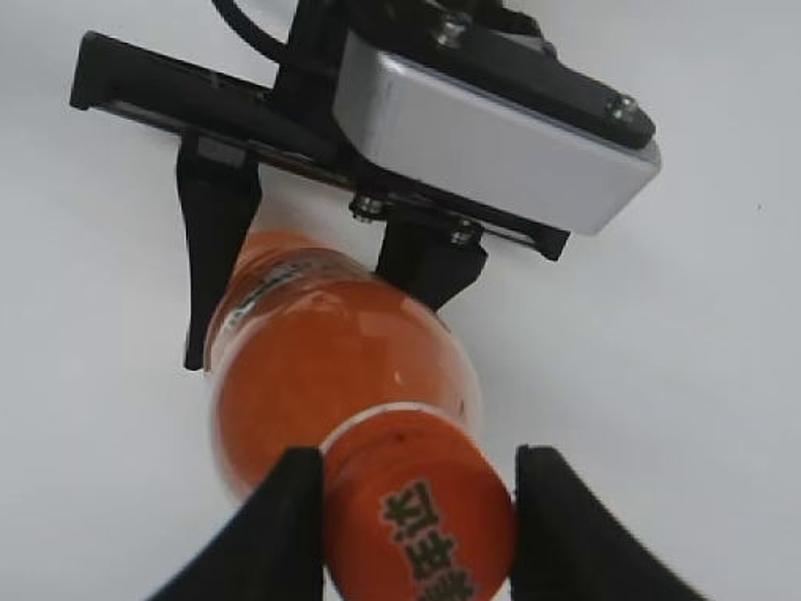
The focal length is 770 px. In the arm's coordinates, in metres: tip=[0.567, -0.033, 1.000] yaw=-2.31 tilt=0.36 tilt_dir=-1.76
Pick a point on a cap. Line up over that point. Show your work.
Cap: pixel (418, 540)
Spot straight below the gripper: (421, 511)
Error right in the image ≈ -0.003 m
Error up in the image ≈ 0.000 m
Image right, in the arm's axes = (cos(yaw), sin(yaw)) = (cos(-2.31), sin(-2.31)) = (-0.674, -0.739)
Image up, in the arm's axes = (-sin(yaw), cos(yaw)) = (0.739, -0.674)
Move = error right × image right + error up × image up = -0.003 × (-0.674, -0.739) + 0.000 × (0.739, -0.674) = (0.002, 0.002) m
New position = tip + move = (0.567, -0.033) + (0.002, 0.002) = (0.569, -0.031) m
Distance to move = √(0.002² + 0.002²) = 0.003 m
Already lined up (within 0.02 m)? 0.003 < 0.02, so yes
